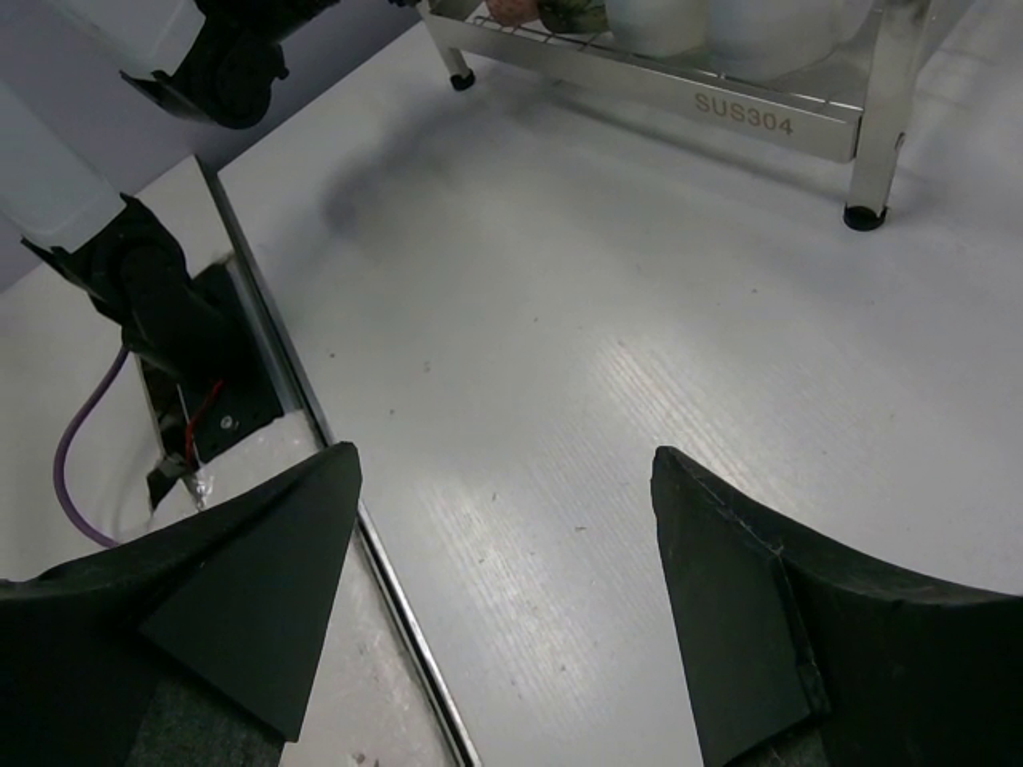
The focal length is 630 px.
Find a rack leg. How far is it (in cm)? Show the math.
Pixel: (900, 47)
Edge pixels: (864, 109), (908, 118)
Size in the image = √((908 − 864)² + (118 − 109)²) = 45 px
Actual size ≈ 2.1 cm
Depth = focal length × actual size / size in the image = 630 × 2.1 / 45 = 29.4 cm
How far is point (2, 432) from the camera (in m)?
0.589
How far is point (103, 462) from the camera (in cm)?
52.7
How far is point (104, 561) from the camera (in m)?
0.079
